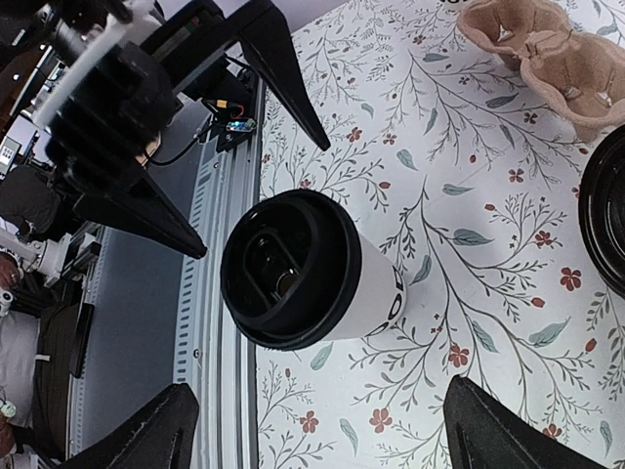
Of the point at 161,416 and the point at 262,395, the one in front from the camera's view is the point at 161,416.
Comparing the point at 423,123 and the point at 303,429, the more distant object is the point at 423,123.
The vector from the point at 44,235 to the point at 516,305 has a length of 305 cm.
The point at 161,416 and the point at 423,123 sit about 31 cm from each other.
